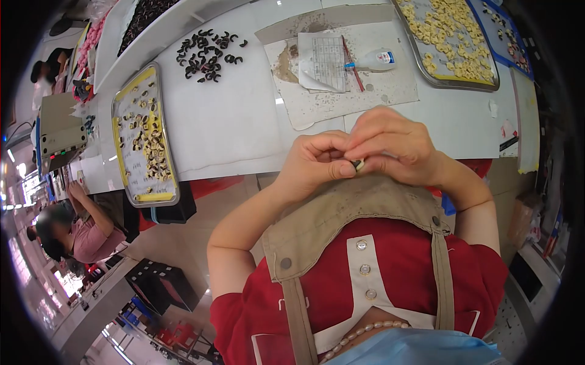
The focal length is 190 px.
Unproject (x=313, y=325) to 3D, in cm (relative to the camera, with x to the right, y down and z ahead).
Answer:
(2.3, 15.0, 15.7)

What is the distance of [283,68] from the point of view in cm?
26.1

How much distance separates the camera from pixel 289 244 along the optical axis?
0.690 feet

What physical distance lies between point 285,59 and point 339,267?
31.0cm

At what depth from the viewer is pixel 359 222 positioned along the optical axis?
8.07 inches

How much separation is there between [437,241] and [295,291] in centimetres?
16.3

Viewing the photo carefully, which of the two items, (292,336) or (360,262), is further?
(360,262)

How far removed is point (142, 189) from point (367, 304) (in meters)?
0.561

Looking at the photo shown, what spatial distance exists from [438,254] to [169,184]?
50.3cm

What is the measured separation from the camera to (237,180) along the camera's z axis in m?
1.042

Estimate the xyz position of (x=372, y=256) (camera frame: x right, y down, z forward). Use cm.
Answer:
(9.3, 8.2, 18.9)

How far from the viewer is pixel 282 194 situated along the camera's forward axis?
0.231 meters

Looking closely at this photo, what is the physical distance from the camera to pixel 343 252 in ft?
0.659

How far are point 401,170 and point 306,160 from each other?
0.107 m

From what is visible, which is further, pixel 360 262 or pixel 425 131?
pixel 360 262

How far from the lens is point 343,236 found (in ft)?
0.680

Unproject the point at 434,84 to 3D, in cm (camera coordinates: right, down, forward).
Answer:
(24.4, -17.2, 21.2)

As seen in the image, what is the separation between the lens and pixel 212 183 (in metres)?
0.946

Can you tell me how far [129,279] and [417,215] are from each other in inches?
114.62

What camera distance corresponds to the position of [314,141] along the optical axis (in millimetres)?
203
